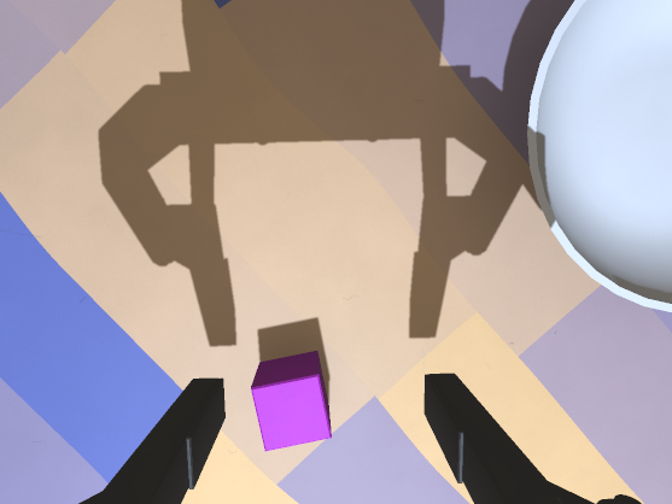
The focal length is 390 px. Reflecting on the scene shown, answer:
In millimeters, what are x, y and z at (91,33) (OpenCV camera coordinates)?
(-94, -83, 146)

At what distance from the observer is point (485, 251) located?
0.164 m

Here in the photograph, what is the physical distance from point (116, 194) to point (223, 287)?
5.6 cm

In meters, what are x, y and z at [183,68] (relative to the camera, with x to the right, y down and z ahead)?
(-0.059, -0.071, 0.149)

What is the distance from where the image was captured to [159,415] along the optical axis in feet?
0.537

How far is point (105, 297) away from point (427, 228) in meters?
0.135

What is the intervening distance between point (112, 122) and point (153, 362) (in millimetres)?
98

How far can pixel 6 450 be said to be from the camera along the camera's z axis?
0.529ft

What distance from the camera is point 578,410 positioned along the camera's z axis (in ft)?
0.574

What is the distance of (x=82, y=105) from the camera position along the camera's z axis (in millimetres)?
148

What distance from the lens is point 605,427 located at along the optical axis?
176 mm

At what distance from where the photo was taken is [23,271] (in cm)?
15.4

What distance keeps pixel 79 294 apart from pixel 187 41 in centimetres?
11.0

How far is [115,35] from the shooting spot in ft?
0.481
